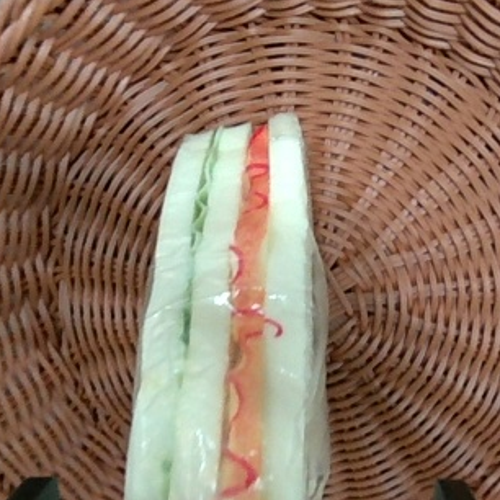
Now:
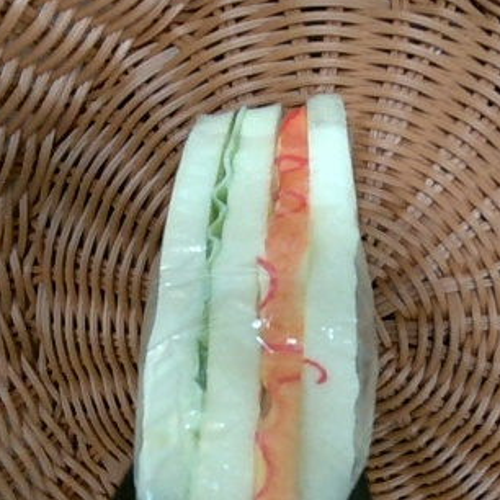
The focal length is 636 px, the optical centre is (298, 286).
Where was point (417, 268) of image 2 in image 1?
[370, 249]
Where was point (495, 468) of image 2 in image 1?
[447, 412]
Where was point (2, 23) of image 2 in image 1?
[28, 71]
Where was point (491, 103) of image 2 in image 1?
[420, 113]
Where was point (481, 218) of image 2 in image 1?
[418, 205]
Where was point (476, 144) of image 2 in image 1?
[410, 146]
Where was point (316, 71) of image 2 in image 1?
[279, 94]
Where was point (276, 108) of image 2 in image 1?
[247, 126]
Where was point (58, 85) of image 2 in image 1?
[71, 116]
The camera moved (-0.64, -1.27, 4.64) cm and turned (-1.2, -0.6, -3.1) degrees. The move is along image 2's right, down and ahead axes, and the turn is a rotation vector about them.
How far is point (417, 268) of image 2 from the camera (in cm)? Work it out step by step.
Match in image 1: (370, 249)
Lens distortion: small
Without the rotation = (370, 249) rotated by (1.2, 0.6, 3.1) degrees = (379, 240)
Parallax in x = 379 − 417 = -38 px
Pixels from centre = 379 − 298 = 81 px
Depth = (focal length × move right − pixels from centre × move ahead) / parallax = (636 × (-0.64) − 81 × 4.64) / (-38) = (-407.04 − 375.84) / (-38) = -782.88 / (-38) = 20.6 cm
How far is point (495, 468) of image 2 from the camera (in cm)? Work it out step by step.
Match in image 1: (447, 412)
Lens distortion: small
Without the rotation = (447, 412) rotated by (1.2, 0.6, 3.1) degrees = (447, 407)
Parallax in y = 407 − 468 = -61 px
Pixels from centre = 407 − 286 = 121 px
Depth = (focal length × move down − pixels from centre × move ahead) / parallax = (636 × (-1.27) − 121 × 4.64) / (-61) = (-807.72 − 561.44) / (-61) = -1369.16 / (-61) = 22.4 cm
